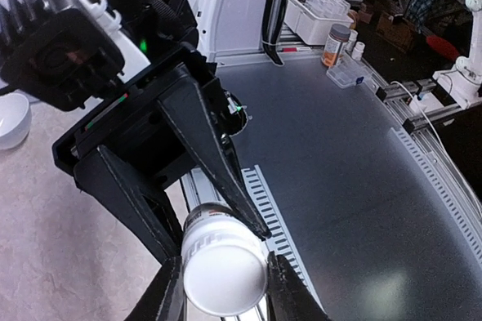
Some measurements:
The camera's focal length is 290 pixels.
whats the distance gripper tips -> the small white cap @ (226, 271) About 1.0 centimetres from the small white cap @ (226, 271).
